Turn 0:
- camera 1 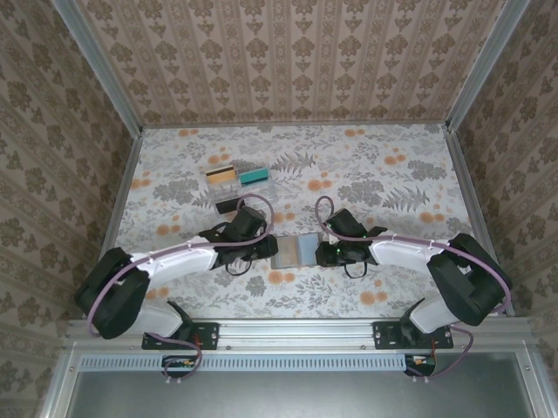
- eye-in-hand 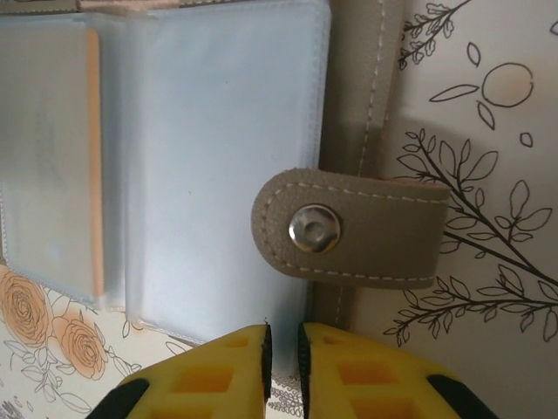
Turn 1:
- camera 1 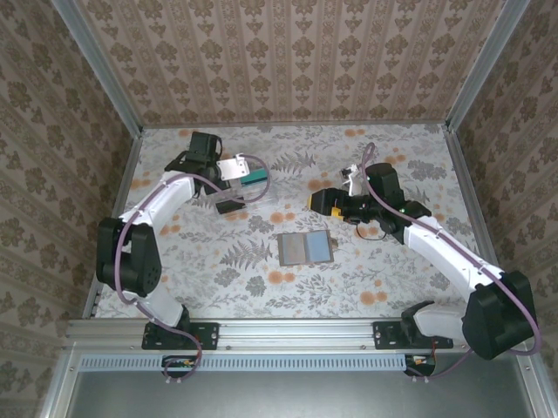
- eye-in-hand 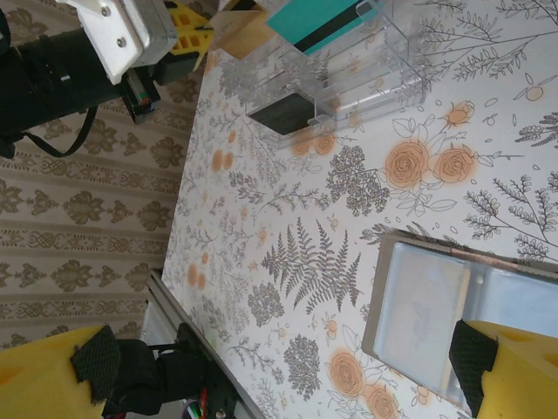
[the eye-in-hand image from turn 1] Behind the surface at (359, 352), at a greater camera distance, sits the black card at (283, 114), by 7.7 centimetres.
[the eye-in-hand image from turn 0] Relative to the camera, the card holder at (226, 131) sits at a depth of 8.1 centimetres.
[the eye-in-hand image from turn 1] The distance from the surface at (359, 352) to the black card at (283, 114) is 25.2 centimetres.
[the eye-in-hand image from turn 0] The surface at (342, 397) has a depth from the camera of 5.6 centimetres.
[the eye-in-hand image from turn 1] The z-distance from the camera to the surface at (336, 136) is 35.6 centimetres.
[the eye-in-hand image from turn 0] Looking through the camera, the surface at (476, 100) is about 7.2 centimetres away.
